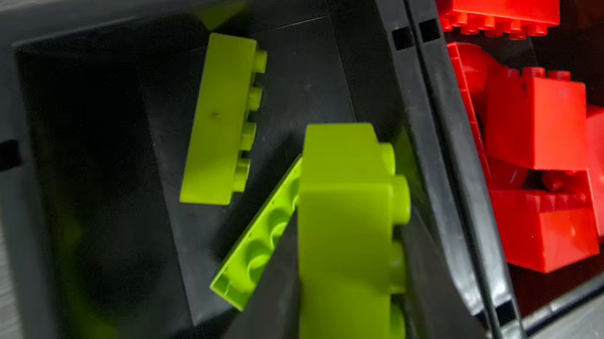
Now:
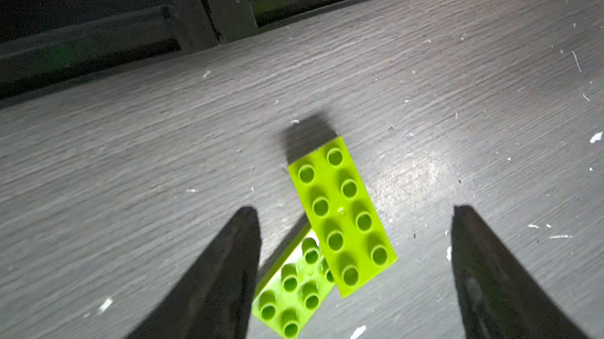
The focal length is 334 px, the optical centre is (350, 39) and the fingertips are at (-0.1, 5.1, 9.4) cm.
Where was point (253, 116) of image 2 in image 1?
out of view
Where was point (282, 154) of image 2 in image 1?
out of view
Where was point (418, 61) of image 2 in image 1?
[600, 321]
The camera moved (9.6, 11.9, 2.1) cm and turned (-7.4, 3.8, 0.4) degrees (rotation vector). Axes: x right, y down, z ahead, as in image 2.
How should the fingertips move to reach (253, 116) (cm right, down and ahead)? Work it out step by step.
Match in image 1: out of view, so can't triangulate
Estimated depth ≈ 18.1 cm
Right of the camera ≈ -5.3 cm
Down from the camera ≈ 3.9 cm
From the fingertips = (right, down, depth) - fingertips = (-5.3, 3.9, 18.1) - (-0.1, 5.1, 9.4) = (-5.2, -1.2, 8.7) cm
Between the fingers? no
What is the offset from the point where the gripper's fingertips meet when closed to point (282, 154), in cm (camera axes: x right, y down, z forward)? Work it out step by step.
Match in image 1: out of view, so can't triangulate
Estimated depth ≈ 18.5 cm
Right of the camera ≈ -3.8 cm
Down from the camera ≈ 6.0 cm
From the fingertips = (right, down, depth) - fingertips = (-3.8, 6.0, 18.5) - (-0.1, 5.1, 9.4) = (-3.7, 0.9, 9.1) cm
Between the fingers? no
